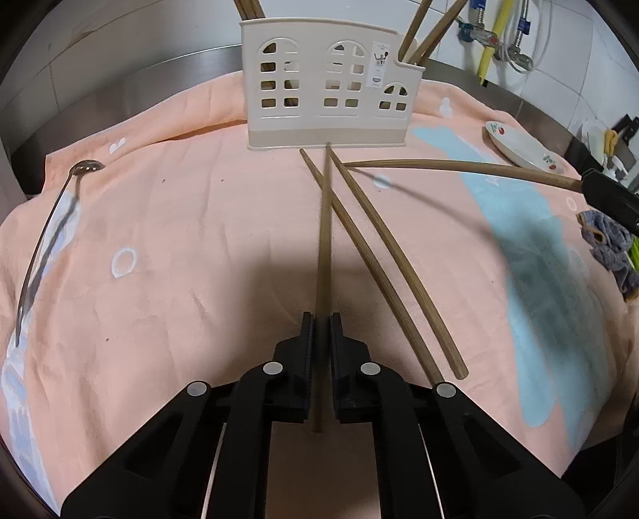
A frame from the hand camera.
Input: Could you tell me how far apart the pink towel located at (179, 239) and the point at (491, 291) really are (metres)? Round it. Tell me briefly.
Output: It comes to 0.23 meters.
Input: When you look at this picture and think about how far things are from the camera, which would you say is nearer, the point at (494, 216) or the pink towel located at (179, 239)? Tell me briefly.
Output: It's the pink towel located at (179, 239).
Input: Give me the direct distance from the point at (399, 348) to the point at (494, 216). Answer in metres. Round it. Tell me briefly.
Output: I'd say 0.18 meters.
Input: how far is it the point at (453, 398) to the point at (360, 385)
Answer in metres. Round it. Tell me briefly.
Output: About 0.03 meters apart.
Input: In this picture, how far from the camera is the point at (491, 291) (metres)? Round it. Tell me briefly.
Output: Somewhere near 0.15 meters.
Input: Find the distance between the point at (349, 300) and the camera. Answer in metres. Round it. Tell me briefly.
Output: It's roughly 0.14 meters from the lens.
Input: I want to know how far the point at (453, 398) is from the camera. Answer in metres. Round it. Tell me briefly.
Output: Close to 0.06 meters.
